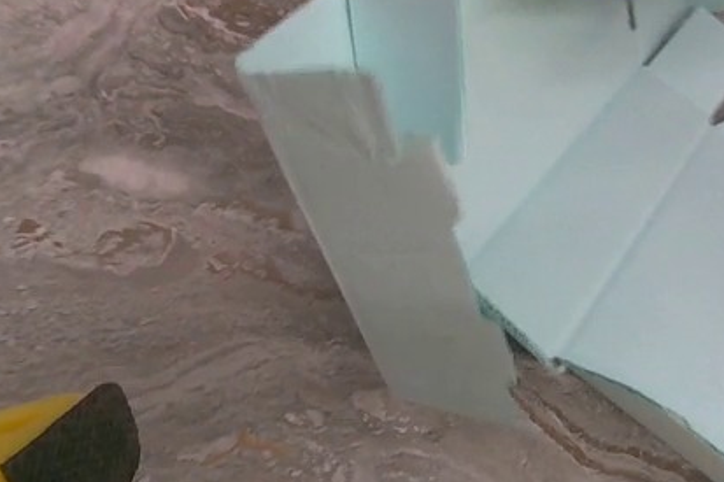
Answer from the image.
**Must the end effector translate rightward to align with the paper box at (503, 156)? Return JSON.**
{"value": true}

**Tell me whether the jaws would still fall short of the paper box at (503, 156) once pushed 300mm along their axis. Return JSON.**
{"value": false}

